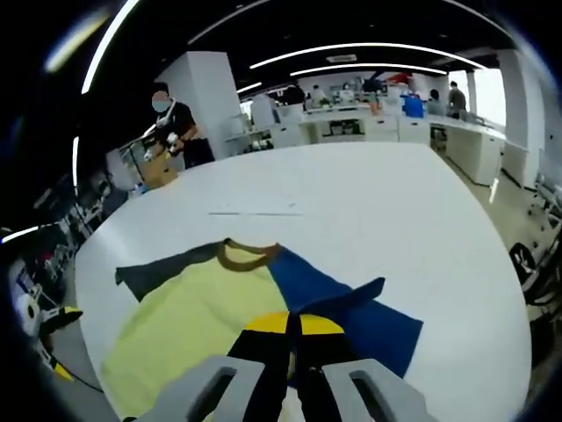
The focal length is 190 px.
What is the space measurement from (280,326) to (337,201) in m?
0.359

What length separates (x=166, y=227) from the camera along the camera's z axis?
0.525 metres

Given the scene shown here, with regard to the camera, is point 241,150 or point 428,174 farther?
point 241,150

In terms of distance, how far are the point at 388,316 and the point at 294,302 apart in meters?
0.121

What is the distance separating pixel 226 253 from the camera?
13.61 inches

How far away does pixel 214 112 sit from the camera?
2.332 meters

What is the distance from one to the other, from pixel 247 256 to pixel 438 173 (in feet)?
1.908

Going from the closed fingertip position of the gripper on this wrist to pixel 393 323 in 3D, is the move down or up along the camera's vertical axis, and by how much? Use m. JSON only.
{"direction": "down", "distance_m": 0.051}

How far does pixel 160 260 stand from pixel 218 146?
2573mm

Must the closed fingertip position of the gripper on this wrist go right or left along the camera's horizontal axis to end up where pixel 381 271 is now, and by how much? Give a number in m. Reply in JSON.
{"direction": "right", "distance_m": 0.121}

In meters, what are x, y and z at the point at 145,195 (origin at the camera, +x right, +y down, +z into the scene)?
(-1.081, -0.227, 1.068)

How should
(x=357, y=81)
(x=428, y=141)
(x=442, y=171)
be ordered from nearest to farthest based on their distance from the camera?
(x=442, y=171), (x=428, y=141), (x=357, y=81)

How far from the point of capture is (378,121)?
167.2 cm

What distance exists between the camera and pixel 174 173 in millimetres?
1131

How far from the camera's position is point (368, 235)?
30.5 cm

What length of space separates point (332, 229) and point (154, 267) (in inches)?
16.57

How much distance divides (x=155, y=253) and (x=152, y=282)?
0.129m

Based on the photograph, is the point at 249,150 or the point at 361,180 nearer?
the point at 361,180

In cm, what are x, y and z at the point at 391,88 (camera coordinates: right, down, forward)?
(115.1, -156.7, 144.9)

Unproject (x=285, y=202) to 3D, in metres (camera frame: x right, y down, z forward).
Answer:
(-0.010, -0.057, 0.456)

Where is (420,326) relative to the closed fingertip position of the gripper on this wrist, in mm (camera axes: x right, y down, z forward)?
(141, 62, 27)

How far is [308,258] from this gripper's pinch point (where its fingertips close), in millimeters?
170

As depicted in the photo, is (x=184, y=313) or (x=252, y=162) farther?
(x=252, y=162)

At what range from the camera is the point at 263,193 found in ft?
1.730

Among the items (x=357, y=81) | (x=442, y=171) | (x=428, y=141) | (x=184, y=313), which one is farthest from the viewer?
(x=357, y=81)

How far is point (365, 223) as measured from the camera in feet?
1.079

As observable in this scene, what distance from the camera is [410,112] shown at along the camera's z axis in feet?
5.177
